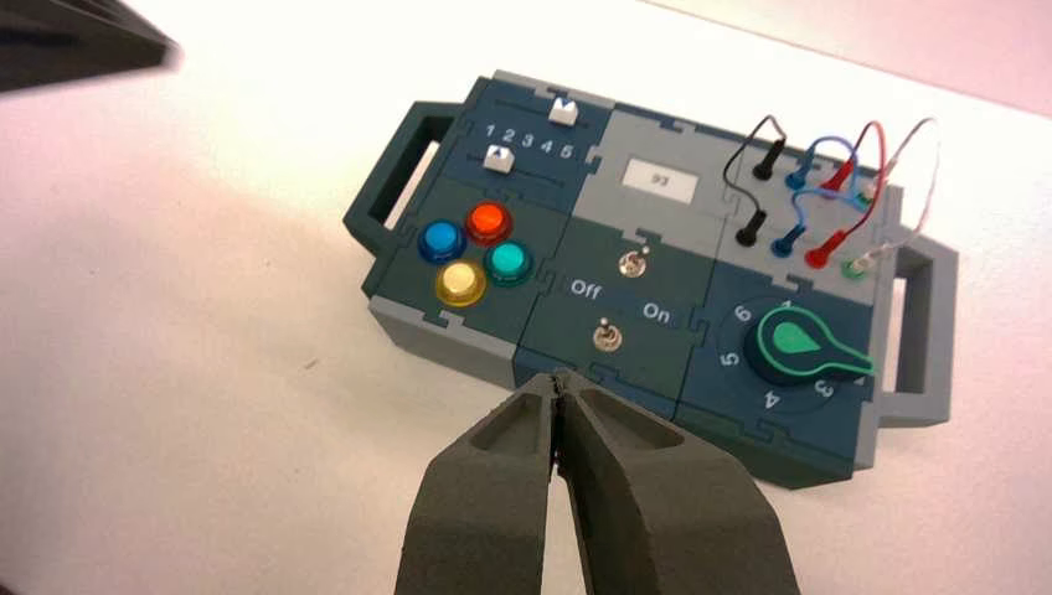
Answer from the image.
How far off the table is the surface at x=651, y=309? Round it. About 3 inches
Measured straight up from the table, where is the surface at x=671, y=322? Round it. About 3 inches
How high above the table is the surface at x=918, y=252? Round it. About 4 inches
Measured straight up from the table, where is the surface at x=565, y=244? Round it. About 3 inches
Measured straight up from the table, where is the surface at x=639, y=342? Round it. About 3 inches
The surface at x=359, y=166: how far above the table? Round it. About 0 inches
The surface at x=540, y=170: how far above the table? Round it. About 3 inches
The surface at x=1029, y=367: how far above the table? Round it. About 0 inches
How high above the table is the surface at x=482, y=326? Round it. About 3 inches
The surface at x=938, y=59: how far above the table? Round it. About 1 inch
